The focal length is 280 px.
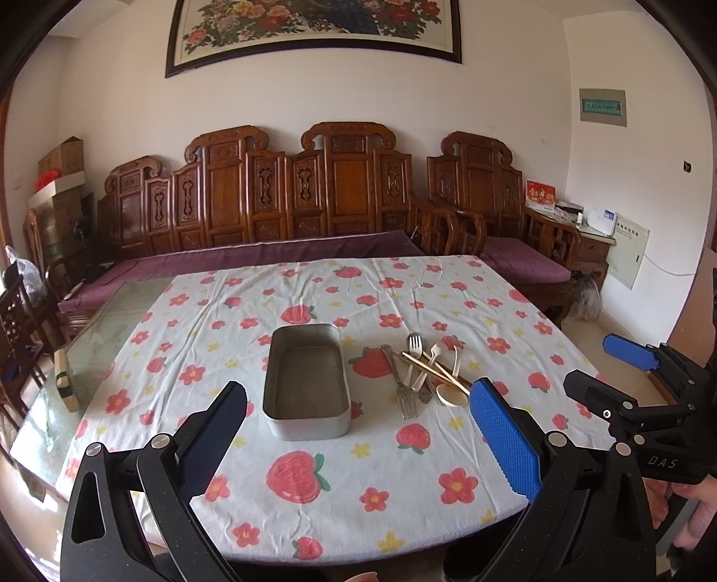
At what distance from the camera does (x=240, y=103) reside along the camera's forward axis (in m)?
1.150

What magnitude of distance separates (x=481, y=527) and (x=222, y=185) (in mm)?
1696

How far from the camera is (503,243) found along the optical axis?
1402 mm

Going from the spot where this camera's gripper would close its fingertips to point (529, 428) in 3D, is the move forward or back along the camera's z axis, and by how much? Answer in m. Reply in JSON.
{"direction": "back", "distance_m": 0.058}

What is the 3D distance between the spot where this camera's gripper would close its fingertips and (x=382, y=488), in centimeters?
25.7

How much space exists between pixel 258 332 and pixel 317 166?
3.715 feet

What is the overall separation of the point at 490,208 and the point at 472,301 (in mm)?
1155

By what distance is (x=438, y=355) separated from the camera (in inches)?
19.34

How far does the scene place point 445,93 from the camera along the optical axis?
1240 millimetres

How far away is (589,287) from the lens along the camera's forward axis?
1.384 meters

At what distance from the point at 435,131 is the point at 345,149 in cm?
55.9

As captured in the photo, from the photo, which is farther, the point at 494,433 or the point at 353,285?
the point at 353,285

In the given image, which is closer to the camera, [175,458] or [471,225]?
[175,458]

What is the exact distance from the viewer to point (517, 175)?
1462 mm

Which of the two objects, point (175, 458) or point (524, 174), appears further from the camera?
point (524, 174)

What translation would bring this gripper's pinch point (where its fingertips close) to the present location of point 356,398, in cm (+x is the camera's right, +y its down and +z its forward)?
(-0.3, 11.5, 29.5)

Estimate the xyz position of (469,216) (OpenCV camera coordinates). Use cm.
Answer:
(46.8, -37.0, 104.7)

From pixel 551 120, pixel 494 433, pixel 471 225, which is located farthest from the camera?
pixel 551 120

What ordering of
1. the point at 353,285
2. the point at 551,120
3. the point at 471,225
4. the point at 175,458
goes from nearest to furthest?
1. the point at 175,458
2. the point at 353,285
3. the point at 471,225
4. the point at 551,120

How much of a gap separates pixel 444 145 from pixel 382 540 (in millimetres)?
1737

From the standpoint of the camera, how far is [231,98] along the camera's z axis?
1.123 metres

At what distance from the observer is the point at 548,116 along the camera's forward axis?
1.298 meters

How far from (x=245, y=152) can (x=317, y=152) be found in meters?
0.402

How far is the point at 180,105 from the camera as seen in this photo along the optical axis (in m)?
1.060

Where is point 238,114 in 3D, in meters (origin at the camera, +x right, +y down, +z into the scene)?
(-0.678, -1.079, 1.182)

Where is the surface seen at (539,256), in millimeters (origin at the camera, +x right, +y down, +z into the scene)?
(1002, -265, 1266)

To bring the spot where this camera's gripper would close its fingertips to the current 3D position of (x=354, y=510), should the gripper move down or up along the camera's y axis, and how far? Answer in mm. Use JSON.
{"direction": "down", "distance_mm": 214}
